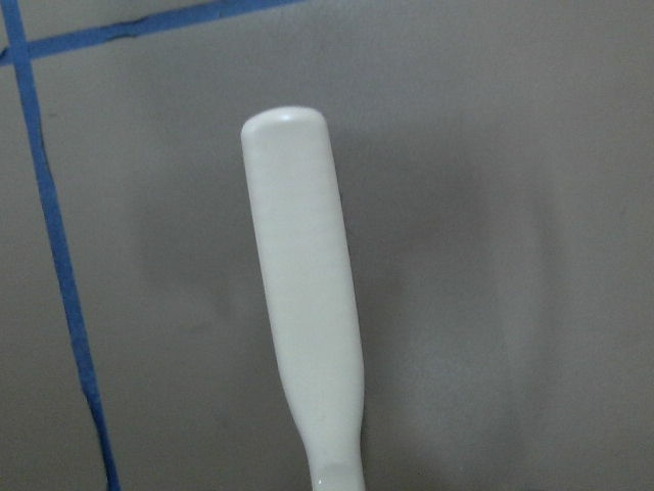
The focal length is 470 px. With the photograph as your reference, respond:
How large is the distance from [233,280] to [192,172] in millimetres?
65

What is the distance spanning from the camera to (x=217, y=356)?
0.271 m

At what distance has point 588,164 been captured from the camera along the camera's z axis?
258 mm

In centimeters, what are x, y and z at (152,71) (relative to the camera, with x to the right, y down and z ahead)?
(-9.7, -9.6, 26.1)

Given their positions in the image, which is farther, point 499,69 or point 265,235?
point 499,69

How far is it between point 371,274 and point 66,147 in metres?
0.185

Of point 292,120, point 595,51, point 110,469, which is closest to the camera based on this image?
point 292,120

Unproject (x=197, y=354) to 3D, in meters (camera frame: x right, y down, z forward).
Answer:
(-0.075, 0.063, 0.271)

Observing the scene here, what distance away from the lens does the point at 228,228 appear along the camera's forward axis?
26.6 cm

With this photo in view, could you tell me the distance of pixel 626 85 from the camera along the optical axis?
255 millimetres

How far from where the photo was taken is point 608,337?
26.4 centimetres

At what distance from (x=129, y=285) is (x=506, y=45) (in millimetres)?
248

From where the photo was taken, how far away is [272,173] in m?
0.206

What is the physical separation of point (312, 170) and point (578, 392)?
198mm

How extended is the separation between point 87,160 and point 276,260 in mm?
137

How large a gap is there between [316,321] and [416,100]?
0.440 feet

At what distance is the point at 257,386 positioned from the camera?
0.890ft

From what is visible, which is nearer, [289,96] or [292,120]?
[292,120]

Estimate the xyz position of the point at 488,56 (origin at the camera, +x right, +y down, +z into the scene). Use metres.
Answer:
(0.087, -0.101, 0.256)

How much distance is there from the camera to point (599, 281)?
0.262 meters

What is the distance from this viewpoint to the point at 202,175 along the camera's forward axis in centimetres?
26.4

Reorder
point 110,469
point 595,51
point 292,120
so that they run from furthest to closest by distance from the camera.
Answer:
point 110,469 → point 595,51 → point 292,120

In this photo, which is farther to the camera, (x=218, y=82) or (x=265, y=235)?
(x=218, y=82)
